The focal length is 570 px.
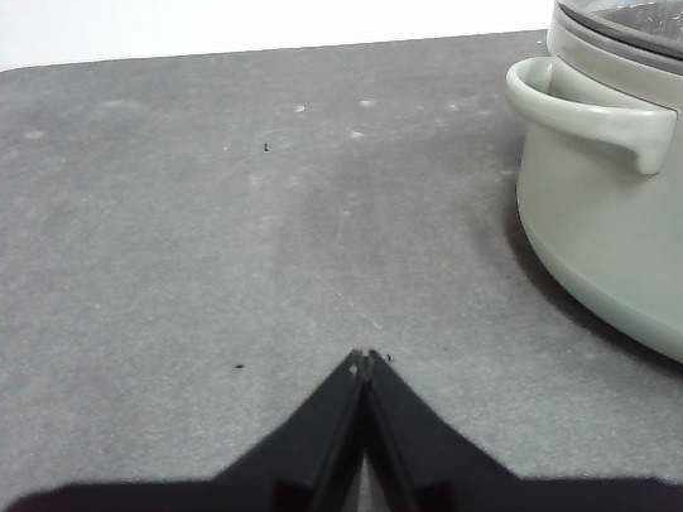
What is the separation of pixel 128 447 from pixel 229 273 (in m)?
0.12

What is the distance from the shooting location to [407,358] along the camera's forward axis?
0.27 meters

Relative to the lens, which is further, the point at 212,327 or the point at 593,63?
the point at 212,327

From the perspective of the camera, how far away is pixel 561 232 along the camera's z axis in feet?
0.87

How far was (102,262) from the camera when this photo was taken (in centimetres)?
35.4

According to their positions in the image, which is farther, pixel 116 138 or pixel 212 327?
pixel 116 138

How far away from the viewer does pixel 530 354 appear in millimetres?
270

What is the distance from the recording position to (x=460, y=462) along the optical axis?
0.266 feet

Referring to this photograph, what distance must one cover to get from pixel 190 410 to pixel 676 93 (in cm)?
22.9

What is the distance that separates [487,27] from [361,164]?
0.37 m

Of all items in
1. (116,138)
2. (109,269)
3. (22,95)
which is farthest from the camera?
(22,95)

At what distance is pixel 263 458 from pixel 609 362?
225 mm

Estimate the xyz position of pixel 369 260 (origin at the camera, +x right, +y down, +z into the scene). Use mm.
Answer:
(16, 3, 339)

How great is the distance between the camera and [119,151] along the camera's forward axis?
1.582 feet

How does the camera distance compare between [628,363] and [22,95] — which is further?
[22,95]

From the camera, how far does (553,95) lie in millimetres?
247

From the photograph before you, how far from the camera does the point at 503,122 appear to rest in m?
0.48

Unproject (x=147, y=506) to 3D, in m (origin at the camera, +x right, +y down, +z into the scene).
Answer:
(-0.018, 0.024, 0.055)

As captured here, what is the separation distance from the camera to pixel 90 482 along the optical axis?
0.23 meters

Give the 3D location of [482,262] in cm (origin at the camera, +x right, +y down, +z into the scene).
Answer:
(8.2, 0.4, 33.0)

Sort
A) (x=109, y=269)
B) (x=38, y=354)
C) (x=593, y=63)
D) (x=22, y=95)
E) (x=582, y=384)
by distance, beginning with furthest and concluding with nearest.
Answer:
(x=22, y=95) → (x=109, y=269) → (x=38, y=354) → (x=582, y=384) → (x=593, y=63)

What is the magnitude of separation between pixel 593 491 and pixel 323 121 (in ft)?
1.57

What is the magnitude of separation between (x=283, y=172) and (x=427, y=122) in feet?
0.46
